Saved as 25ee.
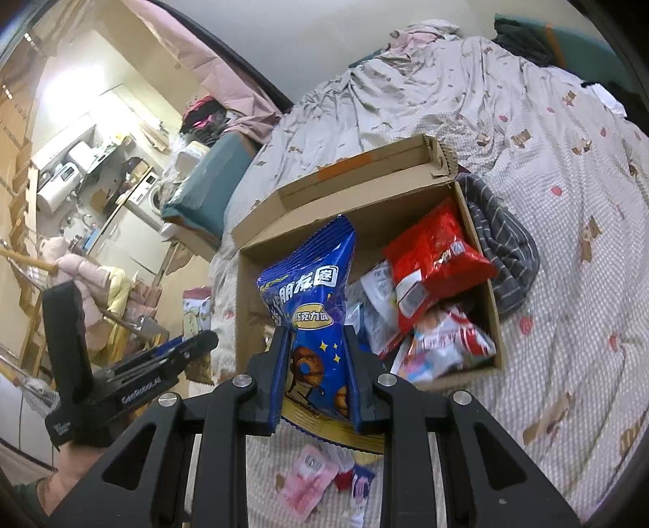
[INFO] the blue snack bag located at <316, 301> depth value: 114 millimeters
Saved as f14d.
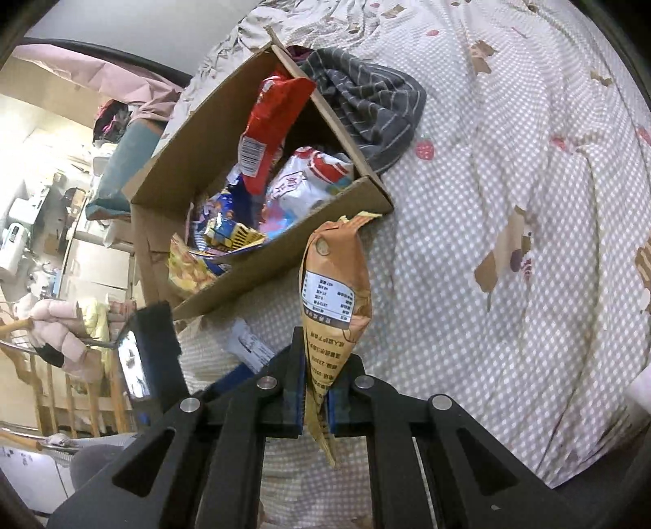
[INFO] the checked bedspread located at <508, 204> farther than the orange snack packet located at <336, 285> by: 64 millimeters
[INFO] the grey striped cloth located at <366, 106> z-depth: 215 millimeters
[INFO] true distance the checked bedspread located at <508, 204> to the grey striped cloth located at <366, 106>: 169 millimeters
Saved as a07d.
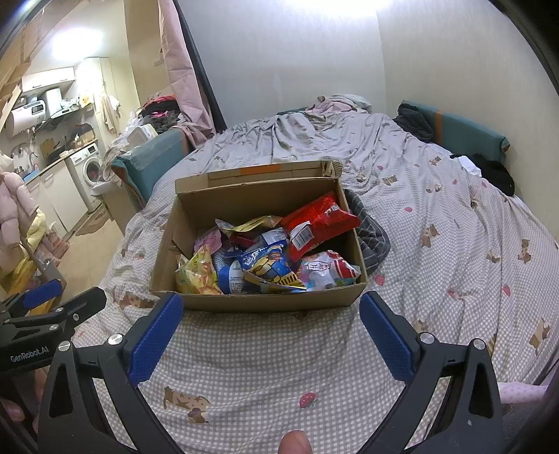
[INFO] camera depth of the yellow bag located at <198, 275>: 286 millimeters
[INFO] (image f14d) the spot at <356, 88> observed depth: 225 millimeters
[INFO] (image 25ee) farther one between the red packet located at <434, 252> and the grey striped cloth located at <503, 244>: The grey striped cloth
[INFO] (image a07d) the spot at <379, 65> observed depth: 1204 millimeters
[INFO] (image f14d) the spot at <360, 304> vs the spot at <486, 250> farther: The spot at <486, 250>
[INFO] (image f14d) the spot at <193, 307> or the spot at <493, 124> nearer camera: The spot at <493, 124>
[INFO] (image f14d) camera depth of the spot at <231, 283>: 237 millimeters
